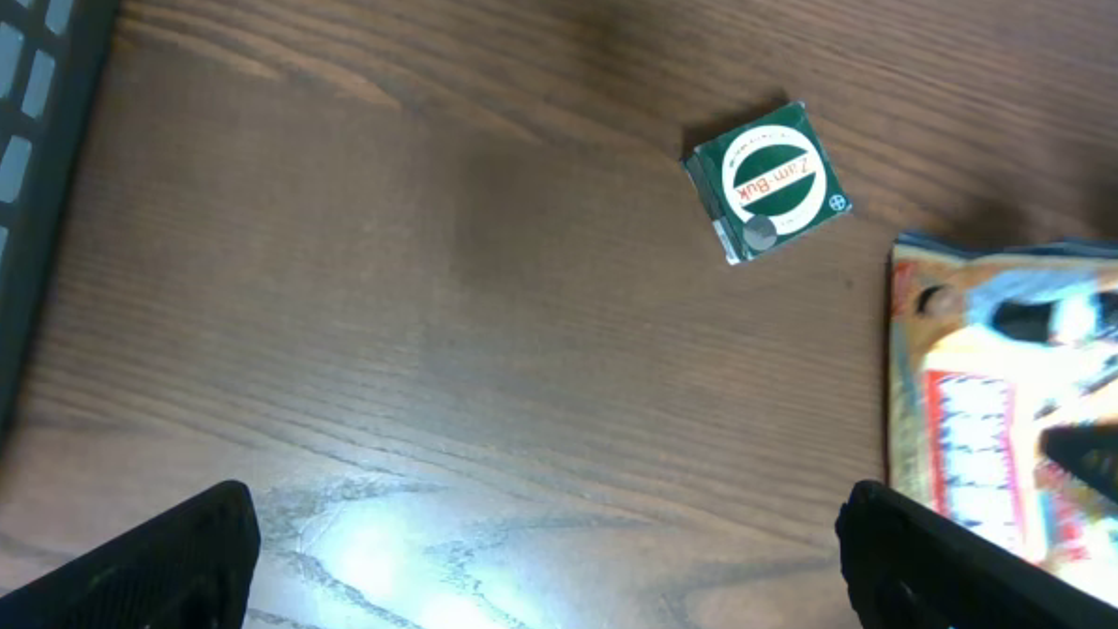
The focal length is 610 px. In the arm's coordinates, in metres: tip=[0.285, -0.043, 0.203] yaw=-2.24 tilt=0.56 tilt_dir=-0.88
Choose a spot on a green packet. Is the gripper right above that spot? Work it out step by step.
Green packet: at (760, 171)
Going straight down, the gripper lands at: (484, 407)
Gap right in the picture: about 0.134 m
Gap up in the picture: about 0.120 m
Picture right, in the arm's axes = (cos(yaw), sin(yaw)) = (cos(-2.24), sin(-2.24)) = (-0.620, -0.784)
Picture up, in the arm's axes = (-sin(yaw), cos(yaw)) = (0.784, -0.620)
Move = gap right * picture right + gap up * picture up = 0.134 * (-0.620, -0.784) + 0.120 * (0.784, -0.620) = (0.011, -0.179) m
Target = tip + move = (0.285, -0.043) + (0.011, -0.179) = (0.296, -0.222) m
Distance to move = sqrt(0.011^2 + (-0.179)^2) = 0.179 m
Lined up (within 0.02 m)? 0.179 >= 0.02, so no
